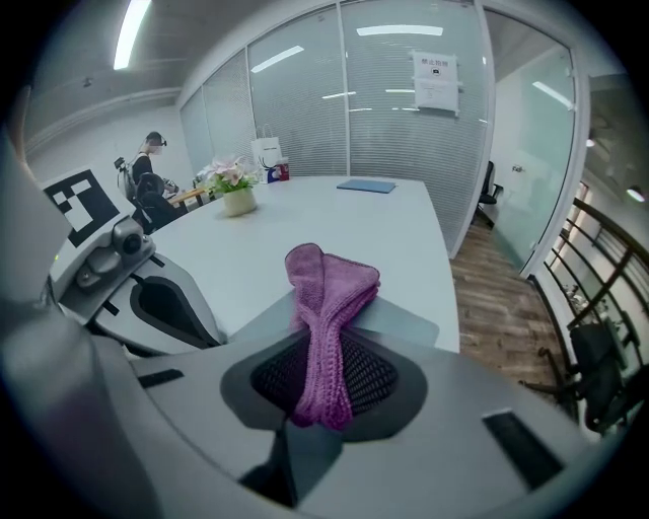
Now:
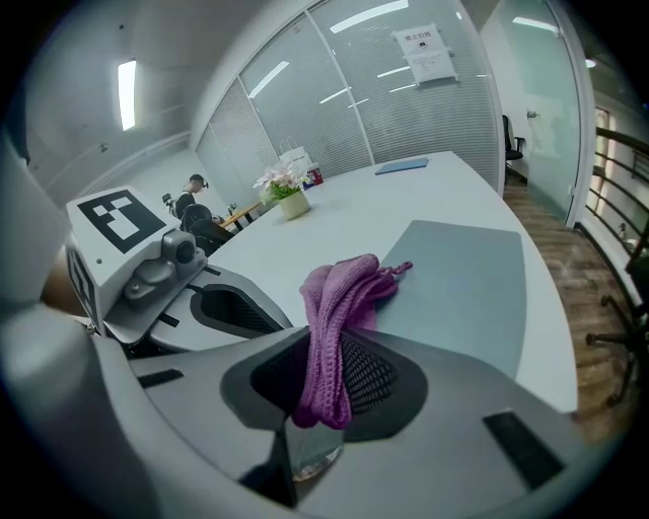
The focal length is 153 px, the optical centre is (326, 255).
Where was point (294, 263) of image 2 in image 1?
[198, 278]
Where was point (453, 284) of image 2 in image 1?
hidden
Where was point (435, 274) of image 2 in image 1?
hidden
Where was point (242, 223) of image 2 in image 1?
[204, 199]
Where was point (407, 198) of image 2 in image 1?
[344, 228]
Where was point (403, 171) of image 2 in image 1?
[363, 192]
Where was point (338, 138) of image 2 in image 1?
[321, 138]
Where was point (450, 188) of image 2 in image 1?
[397, 227]
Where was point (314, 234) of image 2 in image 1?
[234, 247]
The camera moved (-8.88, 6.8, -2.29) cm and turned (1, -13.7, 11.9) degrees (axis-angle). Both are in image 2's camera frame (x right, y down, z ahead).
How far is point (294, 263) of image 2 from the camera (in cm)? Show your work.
In image 1: (198, 278)
Lens distortion: too large to triangulate
Depth ≈ 28.3 cm
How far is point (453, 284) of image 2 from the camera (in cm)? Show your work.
In image 1: hidden, so can't triangulate
Depth ≈ 12.0 cm
